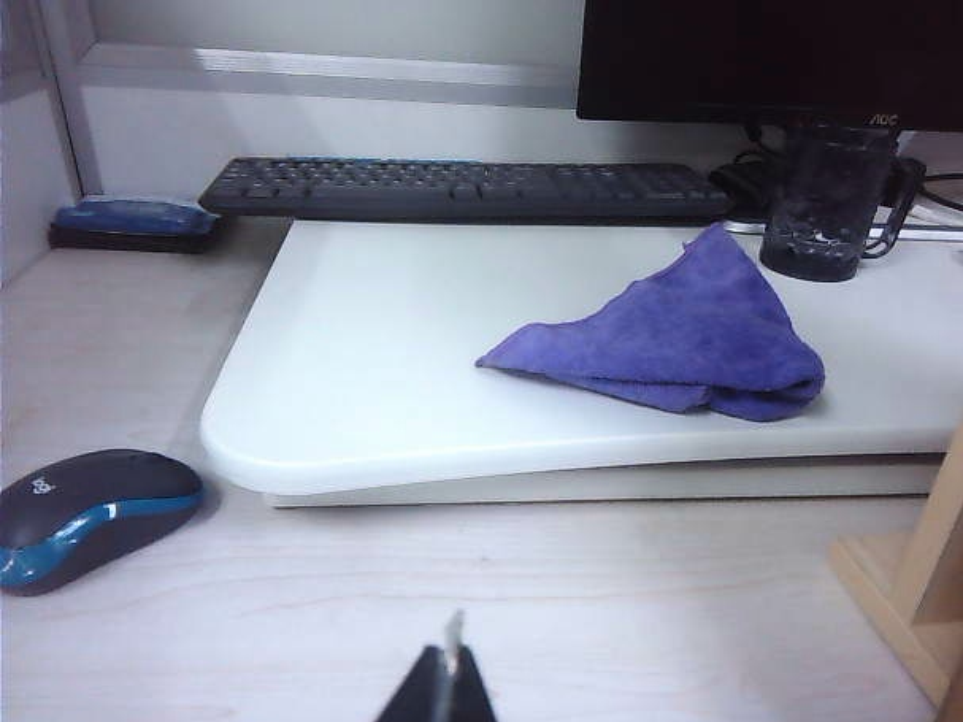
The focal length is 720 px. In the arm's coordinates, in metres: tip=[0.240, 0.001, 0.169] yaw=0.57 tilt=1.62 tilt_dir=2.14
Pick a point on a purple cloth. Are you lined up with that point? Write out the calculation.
Purple cloth: pixel (673, 340)
Where the gripper would land if lowered straight down: below the image
Offset right in the image: about 0.090 m
Offset up in the image: about 0.274 m
Image right, in the arm's axes = (cos(yaw), sin(yaw)) = (cos(0.57), sin(0.57)) = (0.842, 0.540)
Image up, in the arm's axes = (-sin(yaw), cos(yaw)) = (-0.540, 0.842)
Move = offset right * image right + offset up * image up = 0.090 * (0.842, 0.540) + 0.274 * (-0.540, 0.842) = (-0.072, 0.279) m
New position = tip + move = (0.240, 0.001) + (-0.072, 0.279) = (0.168, 0.280) m
Length of the move = sqrt((-0.072)^2 + 0.279^2) = 0.288 m
Lined up (within 0.02 m)? 0.288 >= 0.02, so no
